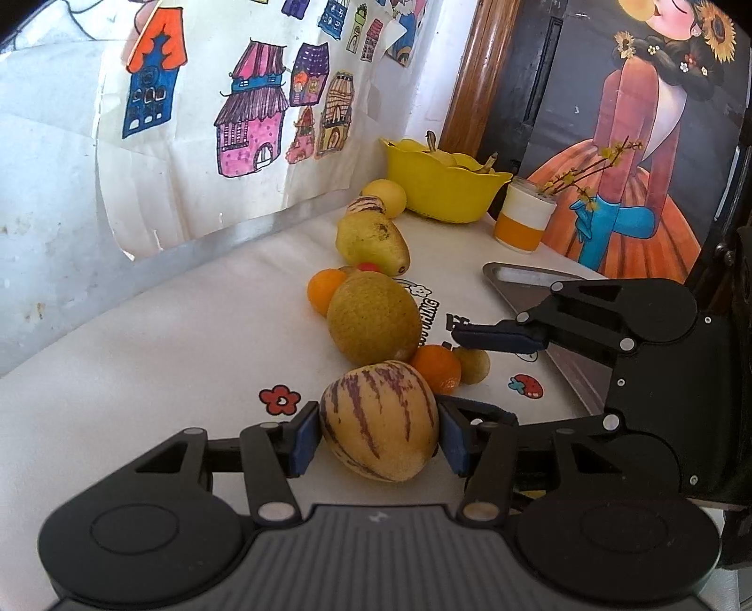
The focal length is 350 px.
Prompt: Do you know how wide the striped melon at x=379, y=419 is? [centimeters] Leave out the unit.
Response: 4.5

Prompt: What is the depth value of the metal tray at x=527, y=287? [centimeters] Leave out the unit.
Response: 38.7

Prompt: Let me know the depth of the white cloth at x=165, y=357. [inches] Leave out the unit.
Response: 6.3

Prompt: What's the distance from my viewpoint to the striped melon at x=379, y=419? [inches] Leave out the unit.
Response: 4.8

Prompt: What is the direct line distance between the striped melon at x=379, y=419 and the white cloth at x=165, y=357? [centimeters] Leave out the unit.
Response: 12.1

